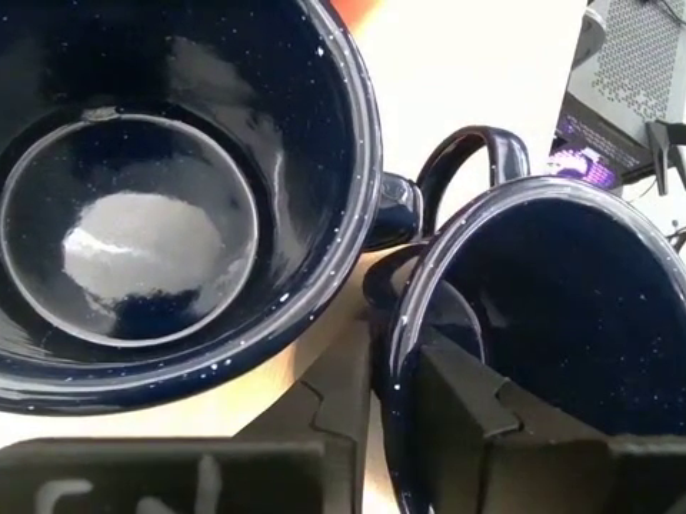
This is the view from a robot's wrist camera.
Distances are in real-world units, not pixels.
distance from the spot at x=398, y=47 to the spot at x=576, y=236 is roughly 13.7 centimeters
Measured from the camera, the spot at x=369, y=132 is 9.7 centimeters away.
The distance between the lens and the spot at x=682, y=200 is 169.4 centimeters.
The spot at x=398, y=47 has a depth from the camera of 21.5 centimeters.
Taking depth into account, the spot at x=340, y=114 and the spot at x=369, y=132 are 0.8 centimeters apart.
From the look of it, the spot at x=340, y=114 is 10.0 centimeters from the camera.
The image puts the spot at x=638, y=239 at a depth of 11.1 centimeters.
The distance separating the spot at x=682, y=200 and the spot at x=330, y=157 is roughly 203.7 centimeters.
